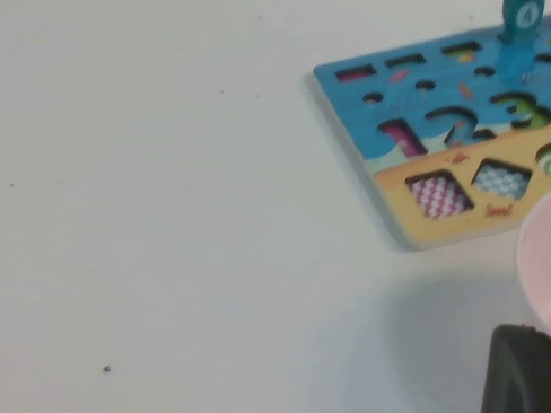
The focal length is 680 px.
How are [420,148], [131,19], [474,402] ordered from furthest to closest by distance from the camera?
[131,19] → [420,148] → [474,402]

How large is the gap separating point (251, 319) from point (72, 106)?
0.661 feet

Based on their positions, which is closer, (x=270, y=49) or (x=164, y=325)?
(x=164, y=325)

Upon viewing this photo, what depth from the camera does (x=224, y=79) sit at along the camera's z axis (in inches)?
16.94

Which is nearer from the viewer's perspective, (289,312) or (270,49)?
(289,312)

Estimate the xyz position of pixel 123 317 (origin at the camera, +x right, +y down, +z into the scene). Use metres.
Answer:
(-0.064, 0.047, 0.289)

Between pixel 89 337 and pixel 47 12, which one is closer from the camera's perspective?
pixel 89 337

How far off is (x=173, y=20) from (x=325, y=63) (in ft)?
0.432

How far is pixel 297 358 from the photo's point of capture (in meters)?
0.270

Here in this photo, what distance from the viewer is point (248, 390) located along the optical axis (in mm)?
259

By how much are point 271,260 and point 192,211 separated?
0.053 m

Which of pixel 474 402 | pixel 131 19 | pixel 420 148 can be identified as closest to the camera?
pixel 474 402

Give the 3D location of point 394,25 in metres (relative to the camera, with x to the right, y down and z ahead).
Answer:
(0.081, -0.123, 0.470)

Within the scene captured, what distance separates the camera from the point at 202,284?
30.1 cm

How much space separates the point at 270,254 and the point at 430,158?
0.328 ft

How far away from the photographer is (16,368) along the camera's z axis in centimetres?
27.1

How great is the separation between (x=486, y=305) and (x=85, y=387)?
16.7 cm

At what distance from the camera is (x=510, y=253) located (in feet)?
1.020

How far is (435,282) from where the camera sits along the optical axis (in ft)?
0.983

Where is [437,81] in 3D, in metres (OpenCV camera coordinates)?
(0.094, -0.072, 0.401)

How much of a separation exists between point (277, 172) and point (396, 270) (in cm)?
9.0

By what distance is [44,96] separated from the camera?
1.395 ft

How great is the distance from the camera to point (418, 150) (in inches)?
14.10
